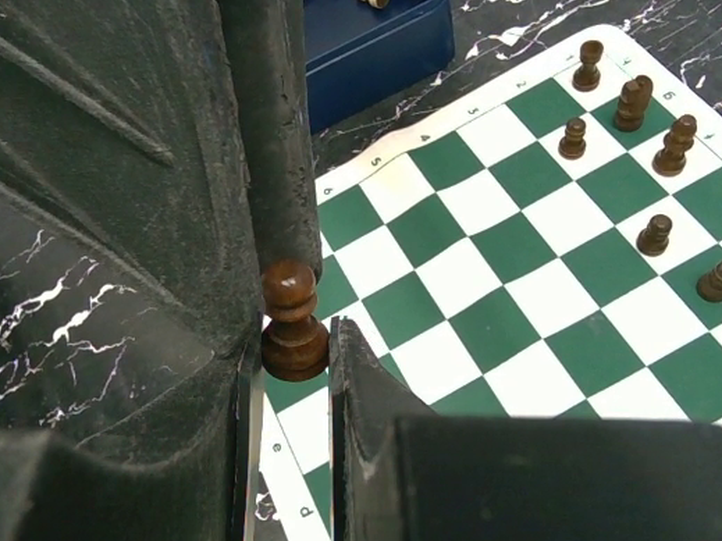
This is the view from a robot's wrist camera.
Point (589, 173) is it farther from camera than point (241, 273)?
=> yes
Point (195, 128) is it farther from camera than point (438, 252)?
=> no
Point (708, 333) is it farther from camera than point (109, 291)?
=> no
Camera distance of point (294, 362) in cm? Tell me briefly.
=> 12.5 cm from the camera.
